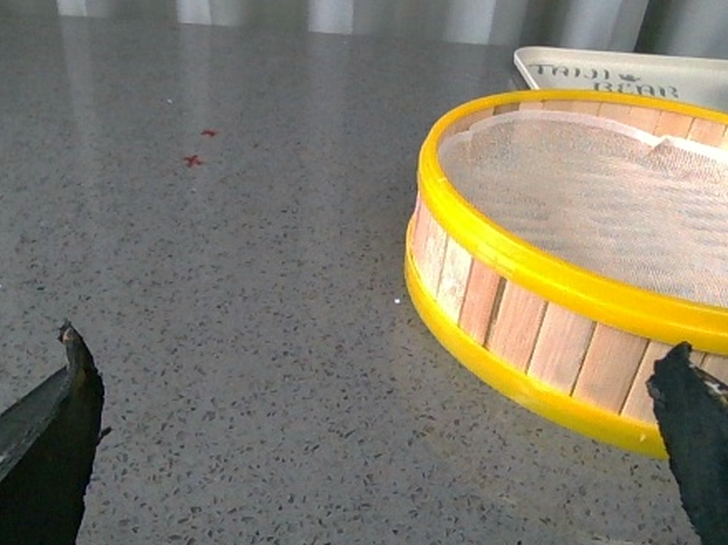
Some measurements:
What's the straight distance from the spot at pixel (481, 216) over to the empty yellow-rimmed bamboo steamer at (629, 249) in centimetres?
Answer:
10.2 cm.
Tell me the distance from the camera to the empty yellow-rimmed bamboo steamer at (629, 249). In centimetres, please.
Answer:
32.5 cm.
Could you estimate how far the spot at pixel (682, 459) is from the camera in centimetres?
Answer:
9.7 cm.
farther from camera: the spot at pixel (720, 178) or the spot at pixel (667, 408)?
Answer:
The spot at pixel (720, 178).
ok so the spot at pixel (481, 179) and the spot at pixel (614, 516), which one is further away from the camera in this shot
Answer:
The spot at pixel (481, 179).
